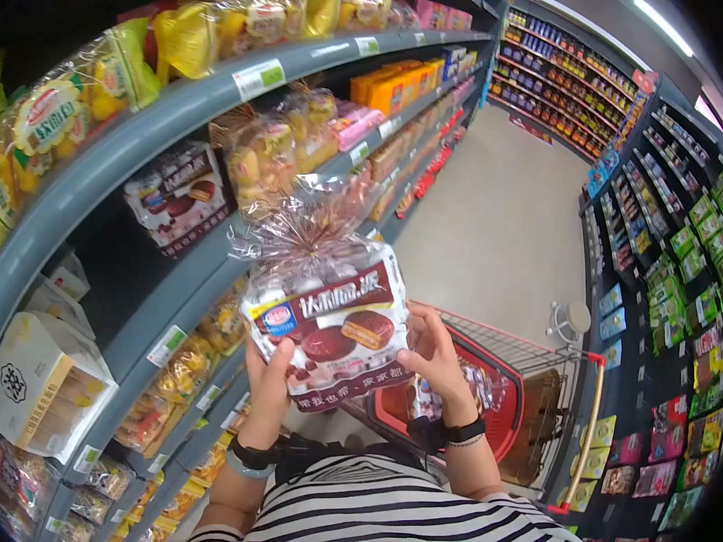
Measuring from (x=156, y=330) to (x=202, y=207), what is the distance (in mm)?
226

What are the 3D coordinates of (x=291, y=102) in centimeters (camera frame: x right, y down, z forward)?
(-13.0, -32.6, 45.5)

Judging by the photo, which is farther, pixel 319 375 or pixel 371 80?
pixel 371 80

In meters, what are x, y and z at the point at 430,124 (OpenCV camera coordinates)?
(0.337, -0.699, 1.170)

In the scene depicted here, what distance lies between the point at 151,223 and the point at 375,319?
376 mm

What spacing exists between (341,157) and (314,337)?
1.573 ft

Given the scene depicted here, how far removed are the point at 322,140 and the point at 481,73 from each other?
205.4cm

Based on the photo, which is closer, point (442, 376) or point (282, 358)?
point (282, 358)

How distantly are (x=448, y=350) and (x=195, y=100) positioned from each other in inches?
16.82

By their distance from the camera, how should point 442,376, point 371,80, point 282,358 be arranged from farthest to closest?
point 371,80, point 442,376, point 282,358

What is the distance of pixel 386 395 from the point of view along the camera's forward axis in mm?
725

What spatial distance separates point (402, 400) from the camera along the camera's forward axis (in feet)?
2.252

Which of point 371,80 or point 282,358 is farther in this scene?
point 371,80

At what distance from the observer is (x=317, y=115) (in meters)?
0.486

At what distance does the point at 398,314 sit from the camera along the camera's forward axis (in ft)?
0.948

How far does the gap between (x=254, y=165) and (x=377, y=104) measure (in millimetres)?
454

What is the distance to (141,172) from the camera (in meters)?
0.299

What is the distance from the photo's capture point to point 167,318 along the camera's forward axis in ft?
1.212

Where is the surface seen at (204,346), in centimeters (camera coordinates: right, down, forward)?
(-32.2, 15.8, 49.6)

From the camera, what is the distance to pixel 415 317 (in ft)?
1.130

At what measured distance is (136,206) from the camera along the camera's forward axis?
1.024ft

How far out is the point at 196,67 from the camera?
0.690ft

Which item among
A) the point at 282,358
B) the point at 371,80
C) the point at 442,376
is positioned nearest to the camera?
the point at 282,358
